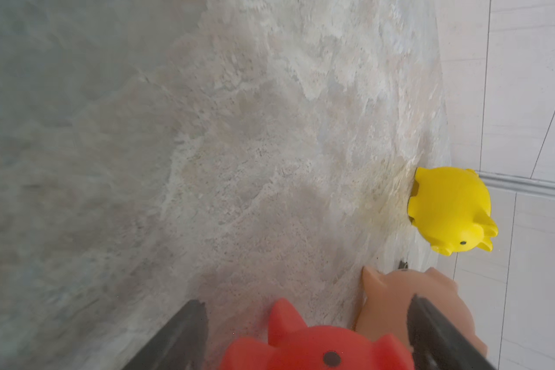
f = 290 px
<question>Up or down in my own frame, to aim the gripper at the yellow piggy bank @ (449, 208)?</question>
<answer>down</answer>
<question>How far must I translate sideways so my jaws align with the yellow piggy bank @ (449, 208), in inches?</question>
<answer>right: 7 in</answer>
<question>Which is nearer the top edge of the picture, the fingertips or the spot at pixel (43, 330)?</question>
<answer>the fingertips</answer>
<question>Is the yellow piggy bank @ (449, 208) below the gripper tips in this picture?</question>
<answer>no</answer>
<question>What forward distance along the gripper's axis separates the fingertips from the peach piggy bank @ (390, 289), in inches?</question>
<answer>approx. 5 in</answer>
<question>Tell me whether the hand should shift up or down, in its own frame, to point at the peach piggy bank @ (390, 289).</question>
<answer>down</answer>
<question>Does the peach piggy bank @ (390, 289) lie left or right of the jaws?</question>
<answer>right</answer>
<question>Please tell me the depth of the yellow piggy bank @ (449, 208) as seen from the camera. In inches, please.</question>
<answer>approx. 15 in</answer>
